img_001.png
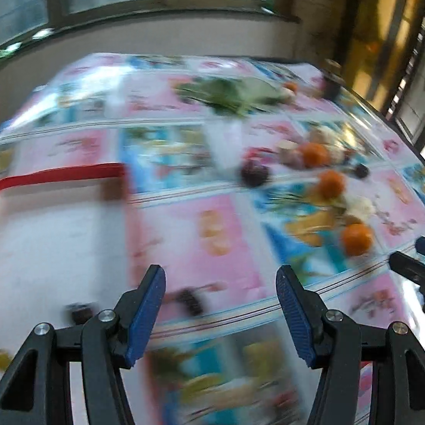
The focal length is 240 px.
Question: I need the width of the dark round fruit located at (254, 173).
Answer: Measured across, the dark round fruit located at (254, 173) comes to 3.3 cm.

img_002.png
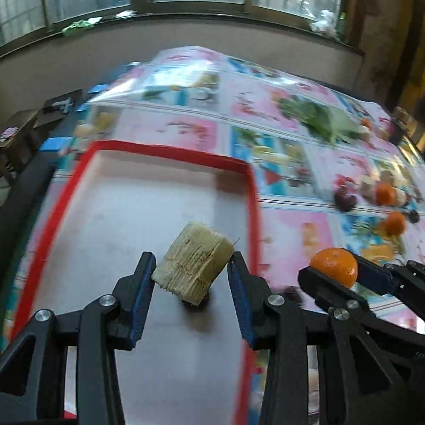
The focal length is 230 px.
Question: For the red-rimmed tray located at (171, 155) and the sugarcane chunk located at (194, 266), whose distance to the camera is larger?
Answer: Between the red-rimmed tray located at (171, 155) and the sugarcane chunk located at (194, 266), the object deeper in the scene is the red-rimmed tray.

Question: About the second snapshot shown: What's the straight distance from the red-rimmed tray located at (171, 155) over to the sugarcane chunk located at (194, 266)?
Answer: The estimated distance from the sugarcane chunk located at (194, 266) to the red-rimmed tray located at (171, 155) is 17.4 cm.

